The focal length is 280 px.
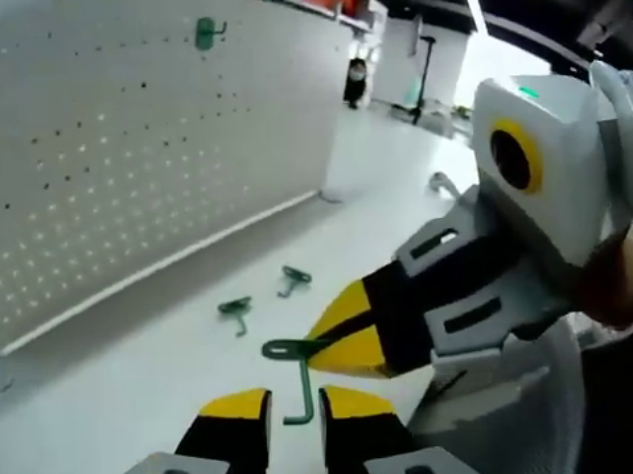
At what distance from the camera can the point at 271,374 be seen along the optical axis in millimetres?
273

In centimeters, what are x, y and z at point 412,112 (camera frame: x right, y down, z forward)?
(78.6, -99.8, 201.0)

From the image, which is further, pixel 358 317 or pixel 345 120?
pixel 345 120

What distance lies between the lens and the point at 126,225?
29.1 centimetres

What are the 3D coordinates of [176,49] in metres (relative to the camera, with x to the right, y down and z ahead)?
(-0.148, -0.214, 0.233)

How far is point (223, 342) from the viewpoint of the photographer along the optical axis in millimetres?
293

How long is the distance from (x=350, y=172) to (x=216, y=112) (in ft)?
1.67

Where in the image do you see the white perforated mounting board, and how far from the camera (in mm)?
(115, 147), 236 mm

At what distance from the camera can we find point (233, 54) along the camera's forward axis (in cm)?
29.5

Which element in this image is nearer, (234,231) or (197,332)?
(197,332)

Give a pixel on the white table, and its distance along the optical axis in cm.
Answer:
(115,383), 21.3 cm

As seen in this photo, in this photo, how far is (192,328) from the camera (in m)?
0.30

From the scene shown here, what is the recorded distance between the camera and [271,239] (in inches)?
18.31

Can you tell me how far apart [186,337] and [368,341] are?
250mm

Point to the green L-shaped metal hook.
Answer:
(307, 386)

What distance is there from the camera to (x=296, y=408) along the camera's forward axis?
0.25 meters

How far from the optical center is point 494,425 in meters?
0.24

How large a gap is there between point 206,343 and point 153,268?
15.1 cm

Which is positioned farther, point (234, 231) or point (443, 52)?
point (443, 52)

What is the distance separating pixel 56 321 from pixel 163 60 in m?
0.35
